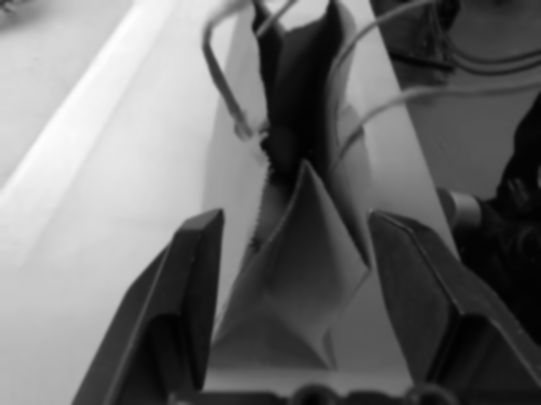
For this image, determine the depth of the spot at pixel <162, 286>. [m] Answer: I'd estimate 0.064 m.
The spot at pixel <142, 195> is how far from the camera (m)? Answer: Its depth is about 0.274 m.
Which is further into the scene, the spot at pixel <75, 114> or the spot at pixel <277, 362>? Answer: The spot at pixel <75, 114> sits farther back.
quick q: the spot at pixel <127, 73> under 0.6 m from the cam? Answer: Yes
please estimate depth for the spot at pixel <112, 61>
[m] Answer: Depth: 0.365 m.
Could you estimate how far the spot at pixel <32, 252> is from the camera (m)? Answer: Maybe 0.237 m.
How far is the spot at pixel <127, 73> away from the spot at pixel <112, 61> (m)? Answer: Estimated: 0.029 m.
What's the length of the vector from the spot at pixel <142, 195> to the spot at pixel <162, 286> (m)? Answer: The distance is about 0.228 m.
